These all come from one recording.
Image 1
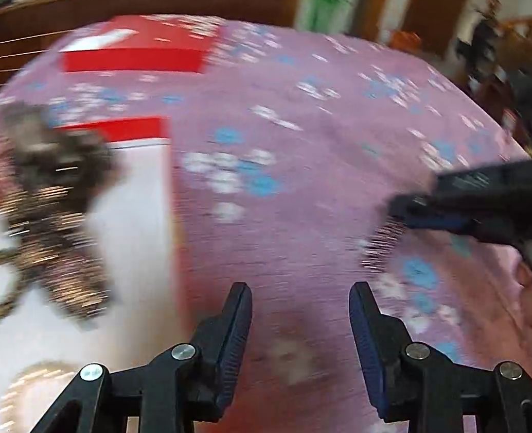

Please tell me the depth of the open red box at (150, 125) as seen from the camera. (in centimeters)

approx. 25.9 cm

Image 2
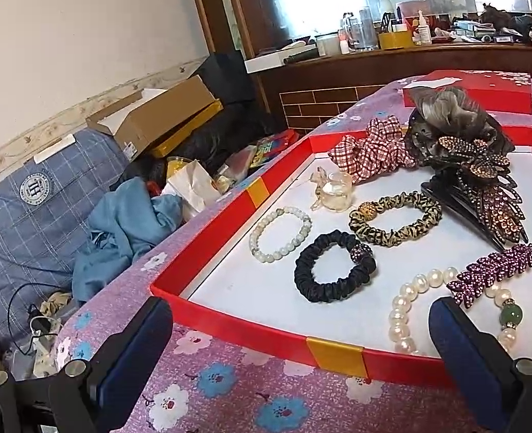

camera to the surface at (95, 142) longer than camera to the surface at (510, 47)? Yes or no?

yes

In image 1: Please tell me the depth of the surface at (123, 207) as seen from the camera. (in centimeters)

approx. 22.0 cm

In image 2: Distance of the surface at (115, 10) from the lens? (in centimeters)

approx. 121.0 cm

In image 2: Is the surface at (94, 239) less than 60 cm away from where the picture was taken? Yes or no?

no

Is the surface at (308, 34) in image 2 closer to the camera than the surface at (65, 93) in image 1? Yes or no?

no

